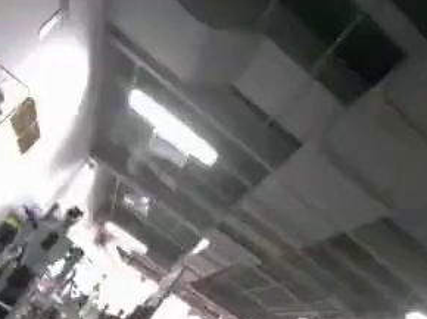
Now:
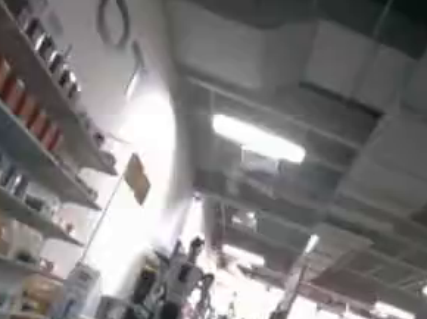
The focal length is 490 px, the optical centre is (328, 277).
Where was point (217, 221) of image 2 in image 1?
[107, 195]
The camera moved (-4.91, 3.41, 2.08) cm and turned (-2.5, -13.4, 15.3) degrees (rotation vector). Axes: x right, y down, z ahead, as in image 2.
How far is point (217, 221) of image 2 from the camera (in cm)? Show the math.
Match in image 1: (107, 195)
Lens distortion: small
Corrected for the turn = (107, 195) rotated by (2.5, 13.4, -15.3) degrees = (217, 223)
Disparity in y = 223 − 221 = 2 px, too small to triangulate
Depth ≈ 824.6 cm
